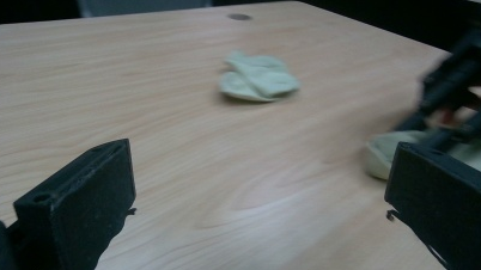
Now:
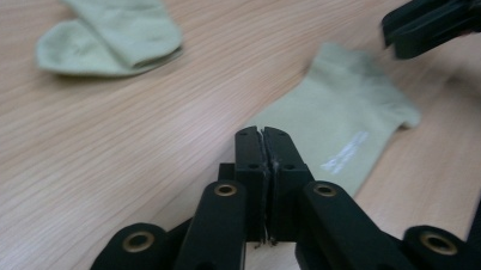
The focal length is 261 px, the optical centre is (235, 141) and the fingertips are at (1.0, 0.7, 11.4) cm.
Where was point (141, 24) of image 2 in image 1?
[272, 75]
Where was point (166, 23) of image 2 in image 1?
[287, 75]
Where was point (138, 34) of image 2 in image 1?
[270, 79]
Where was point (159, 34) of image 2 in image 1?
[283, 80]
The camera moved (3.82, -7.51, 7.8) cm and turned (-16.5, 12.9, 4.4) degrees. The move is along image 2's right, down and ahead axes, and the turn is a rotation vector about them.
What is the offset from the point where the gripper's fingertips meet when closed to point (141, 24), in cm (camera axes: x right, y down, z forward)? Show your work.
In image 1: (272, 75)
Lens distortion: small
Corrected for the turn = (272, 75) rotated by (16.5, -12.9, -4.4) degrees = (205, -14)
Shift in x = 205 − 141 = 64 px
Pixels from centre = 205 − 235 = -30 px
Depth = (focal length × move right − pixels from centre × move ahead) ÷ shift = (261 × 3.82 − (-30) × 7.8) ÷ 64 = (997.02 − (-234)) ÷ 64 = 1231.02 ÷ 64 = 19.2 cm
Right of the camera = (x − centre x) × depth ÷ focal length = (141 − 235) × 19.2 ÷ 261 = -6.9 cm
Down from the camera = (y − centre y) × depth ÷ focal length = (24 − 141) × 19.2 ÷ 261 = -8.6 cm
From the fingertips = (right, down, depth) − fingertips = (-6.9, -8.6, 19.2) − (1.0, 0.7, 11.4) = (-7.9, -9.3, 7.8) cm
If I closed now, would that point be between the fingertips? no
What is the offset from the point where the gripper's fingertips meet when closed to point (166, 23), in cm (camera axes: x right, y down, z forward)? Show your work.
In image 1: (287, 75)
Lens distortion: small
Corrected for the turn = (287, 75) rotated by (16.5, -12.9, -4.4) degrees = (221, -14)
Shift in x = 221 − 166 = 55 px
Pixels from centre = 221 − 235 = -14 px
Depth = (focal length × move right − pixels from centre × move ahead) ÷ shift = (261 × 3.82 − (-14) × 7.8) ÷ 55 = (997.02 − (-109.2)) ÷ 55 = 1106.22 ÷ 55 = 20.1 cm
Right of the camera = (x − centre x) × depth ÷ focal length = (166 − 235) × 20.1 ÷ 261 = -5.3 cm
Down from the camera = (y − centre y) × depth ÷ focal length = (23 − 141) × 20.1 ÷ 261 = -9.1 cm
From the fingertips = (right, down, depth) − fingertips = (-5.3, -9.1, 20.1) − (1.0, 0.7, 11.4) = (-6.3, -9.8, 8.7) cm
If I closed now, would that point be between the fingertips? no
